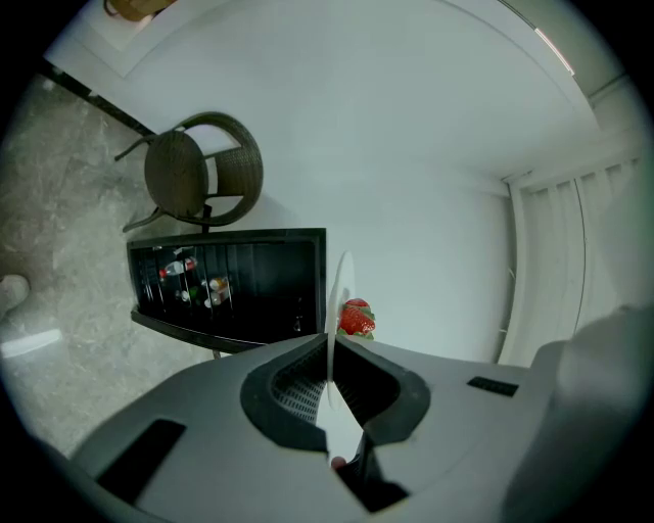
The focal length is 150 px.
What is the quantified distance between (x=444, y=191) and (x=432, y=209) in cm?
19.0

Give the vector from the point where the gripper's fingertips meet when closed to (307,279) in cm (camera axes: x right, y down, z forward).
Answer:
(-10.9, 3.7, 62.3)

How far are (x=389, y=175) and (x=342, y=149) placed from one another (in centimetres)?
35.9

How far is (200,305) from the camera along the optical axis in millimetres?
617

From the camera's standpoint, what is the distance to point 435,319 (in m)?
0.999

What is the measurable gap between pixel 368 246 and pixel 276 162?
2.806 feet

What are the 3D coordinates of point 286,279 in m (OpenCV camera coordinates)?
(-0.204, 0.093, 0.742)

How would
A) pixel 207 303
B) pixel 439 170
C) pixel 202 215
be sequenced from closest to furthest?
pixel 207 303 → pixel 202 215 → pixel 439 170

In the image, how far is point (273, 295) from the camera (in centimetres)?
75.4

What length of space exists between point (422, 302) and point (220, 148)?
1634 mm

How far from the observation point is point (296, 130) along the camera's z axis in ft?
2.292

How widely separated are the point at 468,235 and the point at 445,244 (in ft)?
0.839

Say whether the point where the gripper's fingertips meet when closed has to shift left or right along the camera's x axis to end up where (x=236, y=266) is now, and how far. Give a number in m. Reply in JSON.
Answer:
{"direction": "left", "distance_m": 0.483}

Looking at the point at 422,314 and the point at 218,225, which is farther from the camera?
the point at 422,314

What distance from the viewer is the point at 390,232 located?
972 mm

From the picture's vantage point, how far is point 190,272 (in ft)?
2.295

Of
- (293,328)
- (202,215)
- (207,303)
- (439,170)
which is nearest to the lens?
(293,328)

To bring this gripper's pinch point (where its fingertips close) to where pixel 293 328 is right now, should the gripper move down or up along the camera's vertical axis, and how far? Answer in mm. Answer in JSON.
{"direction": "down", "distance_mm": 184}

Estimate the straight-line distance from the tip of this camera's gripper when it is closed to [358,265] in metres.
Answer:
0.909

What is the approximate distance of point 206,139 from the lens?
601mm

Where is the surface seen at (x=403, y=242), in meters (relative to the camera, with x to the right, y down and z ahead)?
(0.504, -0.121, 0.974)

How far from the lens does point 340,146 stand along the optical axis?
0.867m

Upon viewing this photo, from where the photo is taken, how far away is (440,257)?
0.971 metres

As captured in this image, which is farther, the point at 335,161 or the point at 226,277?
the point at 335,161

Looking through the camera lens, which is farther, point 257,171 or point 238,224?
point 238,224

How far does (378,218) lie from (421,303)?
68.7cm

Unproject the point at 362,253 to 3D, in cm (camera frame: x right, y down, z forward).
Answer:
(22.3, -4.4, 99.2)
